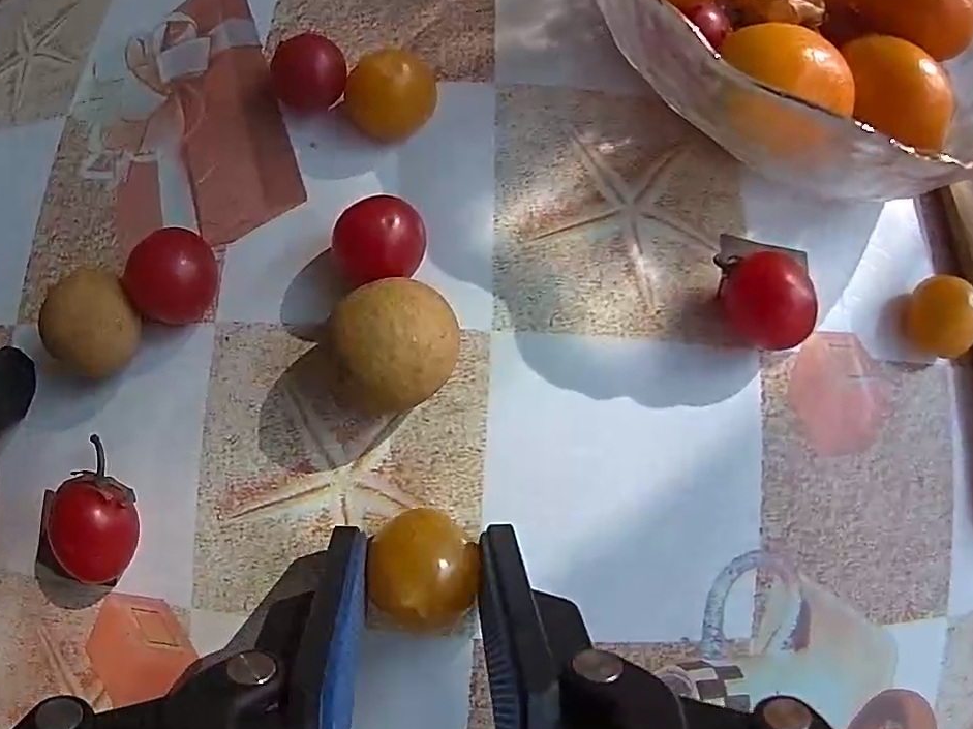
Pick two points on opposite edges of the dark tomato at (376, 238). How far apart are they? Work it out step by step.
Actual size ≈ 1.9 cm
Endpoints: (332, 247), (424, 230)
Apparent size = √((424 - 332)² + (247 - 230)²) = 94 px
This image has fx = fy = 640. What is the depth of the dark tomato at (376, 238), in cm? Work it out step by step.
Distance = focal length · actual size / apparent size = 640 · 1.9 / 94 = 12.9 cm
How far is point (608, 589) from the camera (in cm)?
12.4
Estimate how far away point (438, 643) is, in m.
0.125
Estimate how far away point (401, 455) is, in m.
0.134
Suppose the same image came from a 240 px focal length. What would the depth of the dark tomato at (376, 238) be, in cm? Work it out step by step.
Distance = focal length · actual size / apparent size = 240 · 1.9 / 94 = 4.9 cm
